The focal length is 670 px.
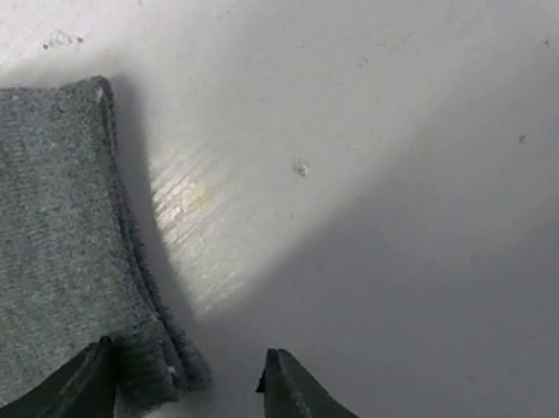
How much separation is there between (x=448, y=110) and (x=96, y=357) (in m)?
0.09

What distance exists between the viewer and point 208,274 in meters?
0.15

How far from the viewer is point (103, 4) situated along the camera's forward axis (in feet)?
0.50

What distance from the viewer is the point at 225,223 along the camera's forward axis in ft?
0.50

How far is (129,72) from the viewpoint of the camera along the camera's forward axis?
0.15 metres

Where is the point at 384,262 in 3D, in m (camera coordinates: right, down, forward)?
(0.023, 0.012, 0.148)

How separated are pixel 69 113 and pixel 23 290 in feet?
0.14

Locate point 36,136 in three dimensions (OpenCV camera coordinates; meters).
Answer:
(-0.057, -0.017, 0.155)

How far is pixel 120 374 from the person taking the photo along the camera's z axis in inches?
5.97

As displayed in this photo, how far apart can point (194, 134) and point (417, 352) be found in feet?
0.23

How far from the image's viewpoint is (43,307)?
0.517 feet

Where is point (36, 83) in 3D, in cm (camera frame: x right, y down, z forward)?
(-5.7, -2.9, 15.6)

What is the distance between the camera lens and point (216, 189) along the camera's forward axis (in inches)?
5.98

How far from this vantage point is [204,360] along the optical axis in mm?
154

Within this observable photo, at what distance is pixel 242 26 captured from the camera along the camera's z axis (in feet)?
0.49

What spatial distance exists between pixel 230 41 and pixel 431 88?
44 millimetres

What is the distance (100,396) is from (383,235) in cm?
6.8

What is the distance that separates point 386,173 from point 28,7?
0.295 feet
